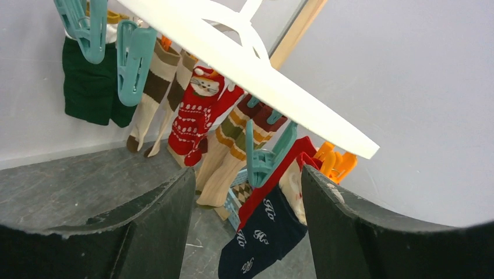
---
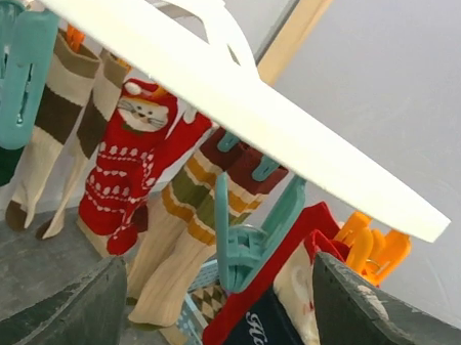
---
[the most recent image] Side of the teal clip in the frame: left.
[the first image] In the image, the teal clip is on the left.
